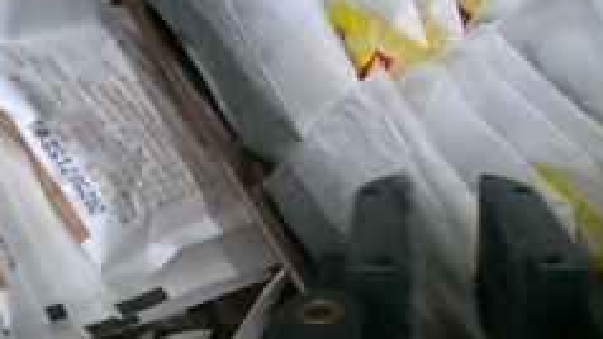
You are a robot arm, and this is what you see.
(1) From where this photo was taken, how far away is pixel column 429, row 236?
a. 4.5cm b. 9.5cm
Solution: b. 9.5cm
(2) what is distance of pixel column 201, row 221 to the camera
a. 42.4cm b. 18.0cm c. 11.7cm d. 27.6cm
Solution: c. 11.7cm
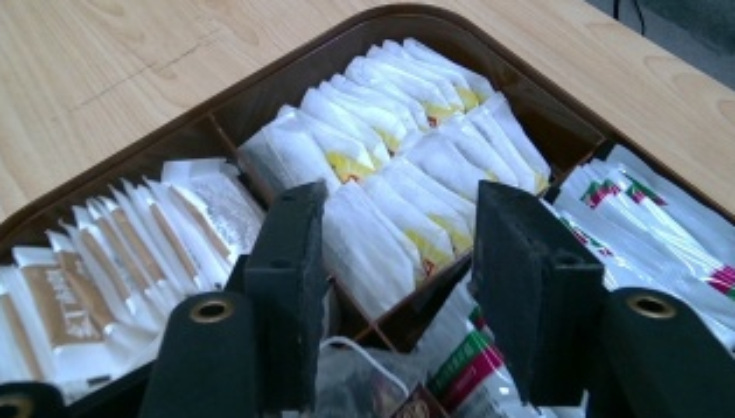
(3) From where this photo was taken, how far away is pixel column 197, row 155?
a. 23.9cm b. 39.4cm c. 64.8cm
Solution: a. 23.9cm
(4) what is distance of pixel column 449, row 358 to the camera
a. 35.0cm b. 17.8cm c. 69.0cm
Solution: b. 17.8cm
